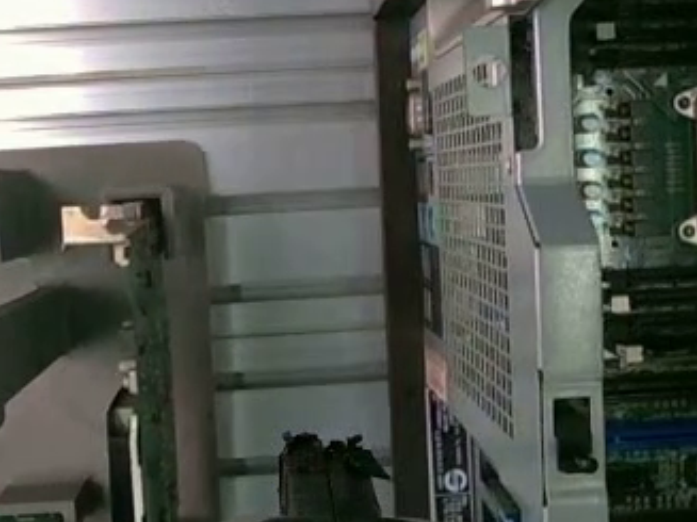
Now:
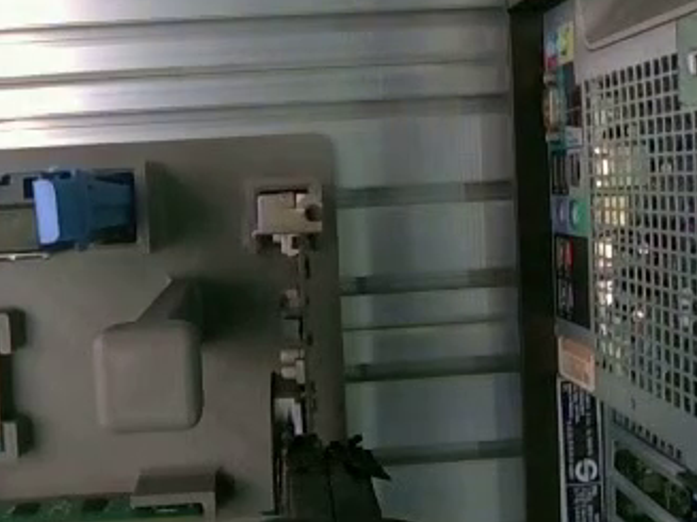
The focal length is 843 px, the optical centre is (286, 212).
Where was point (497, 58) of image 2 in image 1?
[369, 64]
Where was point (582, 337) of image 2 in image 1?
[438, 347]
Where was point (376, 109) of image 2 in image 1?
[246, 116]
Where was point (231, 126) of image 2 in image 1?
[100, 134]
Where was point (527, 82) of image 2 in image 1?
[395, 88]
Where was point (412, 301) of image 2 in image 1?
[286, 309]
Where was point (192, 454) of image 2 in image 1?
[61, 463]
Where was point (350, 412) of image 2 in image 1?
[221, 421]
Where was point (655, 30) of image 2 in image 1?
[472, 39]
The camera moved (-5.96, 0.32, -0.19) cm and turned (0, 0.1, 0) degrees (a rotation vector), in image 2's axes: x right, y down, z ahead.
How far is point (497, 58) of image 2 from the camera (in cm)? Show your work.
Same point in image 1: (369, 64)
Lens distortion: small
Corrected for the turn = (369, 64) rotated by (0, -0.1, 0) degrees = (368, 64)
Parallax in x = 368 − 497 = -129 px
Pixels from centre = 368 − 286 = 82 px
Depth = (focal length × move right − pixels from centre × move ahead) ÷ parallax = (843 × (-5.96) − 82 × (-0.19)) ÷ (-129) = (-5024.28 − (-15.58)) ÷ (-129) = -5008.7 ÷ (-129) = 38.8 cm
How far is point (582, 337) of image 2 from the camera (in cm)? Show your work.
Same point in image 1: (438, 347)
Lens distortion: small
Corrected for the turn = (438, 347) rotated by (0, -0.1, 0) degrees = (436, 347)
Parallax in x = 436 − 582 = -146 px
Pixels from centre = 436 − 286 = 150 px
Depth = (focal length × move right − pixels from centre × move ahead) ÷ parallax = (843 × (-5.96) − 150 × (-0.19)) ÷ (-146) = (-5024.28 − (-28.5)) ÷ (-146) = -4995.78 ÷ (-146) = 34.2 cm
